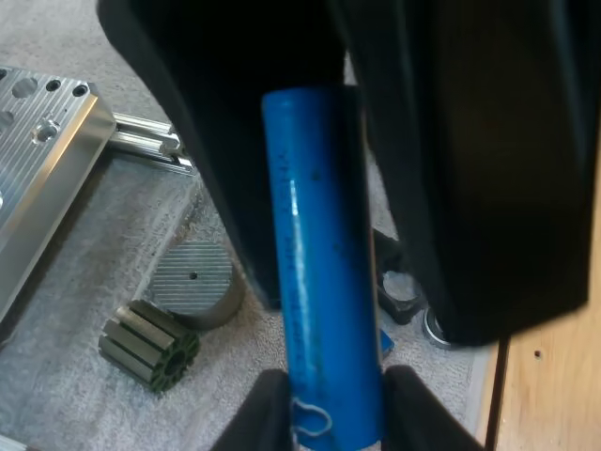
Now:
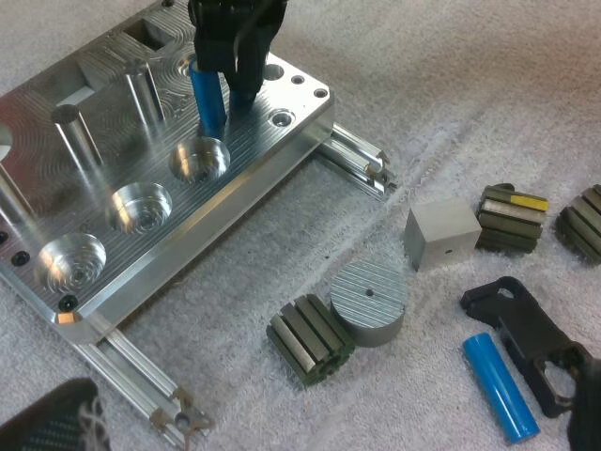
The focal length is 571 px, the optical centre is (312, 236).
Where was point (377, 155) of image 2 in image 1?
[169, 131]
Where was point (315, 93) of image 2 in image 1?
[75, 92]
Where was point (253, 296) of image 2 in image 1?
[88, 323]
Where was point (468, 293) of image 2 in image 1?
hidden
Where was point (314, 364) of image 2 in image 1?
[151, 371]
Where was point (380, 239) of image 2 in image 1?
[202, 214]
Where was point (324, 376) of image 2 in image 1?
[178, 375]
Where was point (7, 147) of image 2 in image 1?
out of view
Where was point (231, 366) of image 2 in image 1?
[85, 403]
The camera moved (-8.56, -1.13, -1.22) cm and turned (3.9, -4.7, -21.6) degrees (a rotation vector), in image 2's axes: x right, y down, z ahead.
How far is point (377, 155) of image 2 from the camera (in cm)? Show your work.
Match in image 1: (169, 131)
Lens distortion: small
With the camera's turn undone = (169, 131) rotated by (-3.9, 4.7, 21.6) degrees = (258, 136)
Disparity in x = 258 - 377 = -119 px
Pixels from centre = 258 - 312 = -54 px
Depth = (focal length * move right - pixels from centre * move ahead) / disparity = (571 * (-8.56) - (-54) * (-1.22)) / (-119) = (-4887.76 - 65.88) / (-119) = -4953.64 / (-119) = 41.6 cm
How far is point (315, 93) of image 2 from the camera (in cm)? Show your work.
Match in image 1: (75, 92)
Lens distortion: small
With the camera's turn undone = (75, 92) rotated by (-3.9, 4.7, 21.6) degrees = (190, 70)
Disparity in x = 190 - 315 = -125 px
Pixels from centre = 190 - 312 = -122 px
Depth = (focal length * move right - pixels from centre * move ahead) / disparity = (571 * (-8.56) - (-122) * (-1.22)) / (-125) = (-4887.76 - 148.84) / (-125) = -5036.6 / (-125) = 40.3 cm
